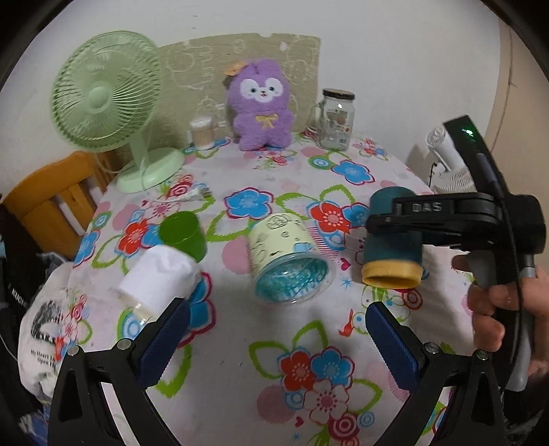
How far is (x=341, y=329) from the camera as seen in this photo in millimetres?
189

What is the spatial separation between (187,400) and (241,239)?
0.197m

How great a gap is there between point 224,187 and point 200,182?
54 millimetres

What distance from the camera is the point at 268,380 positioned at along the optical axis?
15.7 centimetres

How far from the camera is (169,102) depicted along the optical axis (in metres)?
0.379

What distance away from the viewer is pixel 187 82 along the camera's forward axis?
35.9cm

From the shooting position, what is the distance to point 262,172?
0.374 metres

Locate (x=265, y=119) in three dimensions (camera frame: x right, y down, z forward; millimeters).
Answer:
(-24, -251, 392)

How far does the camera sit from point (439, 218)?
0.111 m

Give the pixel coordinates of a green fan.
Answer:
(106,92)

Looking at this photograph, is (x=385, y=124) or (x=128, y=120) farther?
(x=385, y=124)

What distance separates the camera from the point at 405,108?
53.1 cm

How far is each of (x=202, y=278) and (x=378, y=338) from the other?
0.194 m

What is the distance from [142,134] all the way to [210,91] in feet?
0.627

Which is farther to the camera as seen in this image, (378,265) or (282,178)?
(282,178)

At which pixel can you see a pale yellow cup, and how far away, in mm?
(288, 255), 163 mm

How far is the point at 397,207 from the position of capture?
14.3cm

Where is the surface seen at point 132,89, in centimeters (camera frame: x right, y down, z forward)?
(-21.5, -22.5, 19.8)

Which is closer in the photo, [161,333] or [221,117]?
[161,333]

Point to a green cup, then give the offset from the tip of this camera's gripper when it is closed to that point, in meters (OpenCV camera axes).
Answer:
(184,233), offset (-0.105, -0.042, 0.093)
